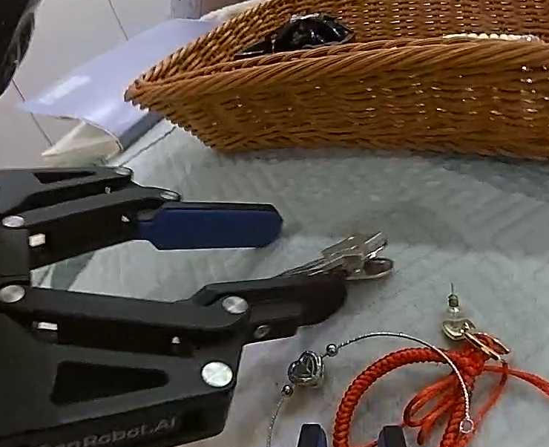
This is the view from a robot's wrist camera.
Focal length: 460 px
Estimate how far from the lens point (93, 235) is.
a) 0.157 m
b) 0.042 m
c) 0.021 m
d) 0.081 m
a

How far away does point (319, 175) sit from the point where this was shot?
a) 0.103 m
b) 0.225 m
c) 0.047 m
b

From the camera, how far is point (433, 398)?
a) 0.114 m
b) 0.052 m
a

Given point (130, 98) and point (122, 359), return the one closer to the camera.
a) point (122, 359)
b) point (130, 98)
a

